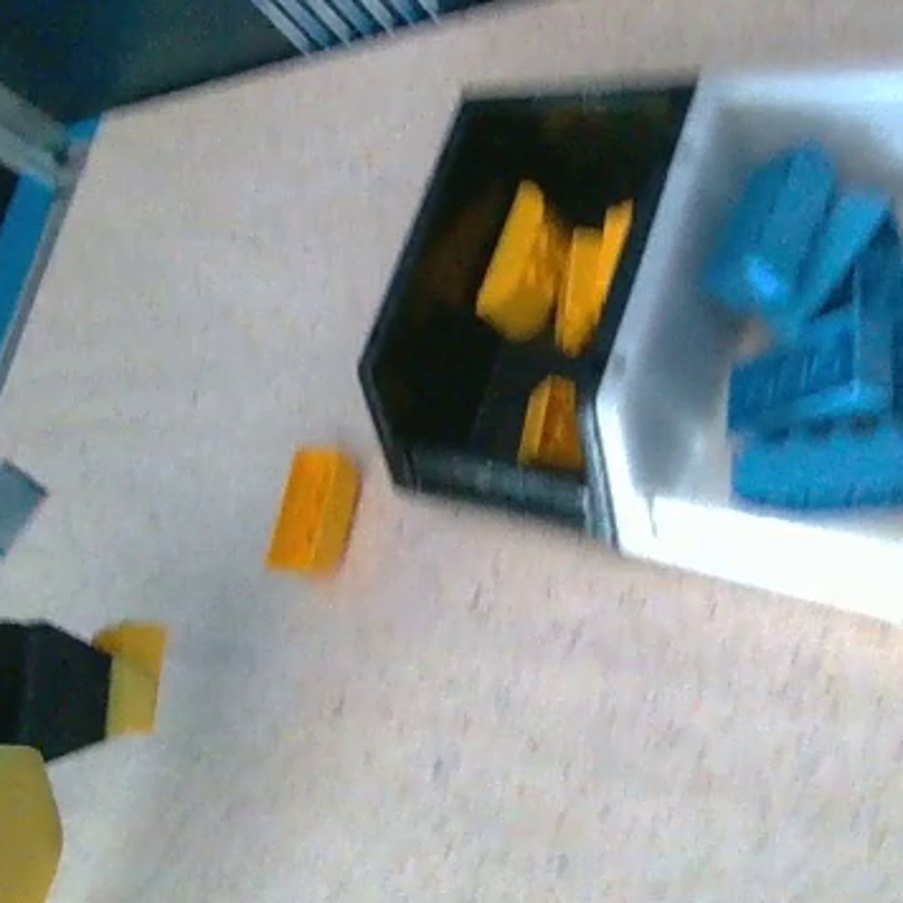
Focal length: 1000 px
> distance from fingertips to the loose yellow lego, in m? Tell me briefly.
Looks like 0.411 m.
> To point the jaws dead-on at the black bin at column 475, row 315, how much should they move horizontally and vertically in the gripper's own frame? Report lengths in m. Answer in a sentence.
It's 0.028 m left and 0.087 m down.
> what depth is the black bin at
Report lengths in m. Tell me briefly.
Depth: 0.465 m.
